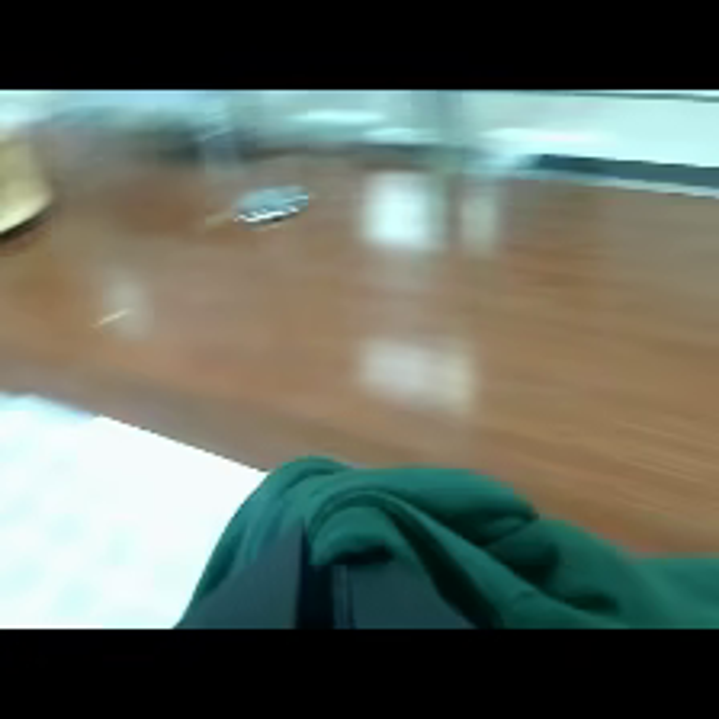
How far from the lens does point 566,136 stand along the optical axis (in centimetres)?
84.7

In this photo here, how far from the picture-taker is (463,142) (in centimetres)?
89.7

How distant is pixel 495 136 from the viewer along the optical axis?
2.875 feet
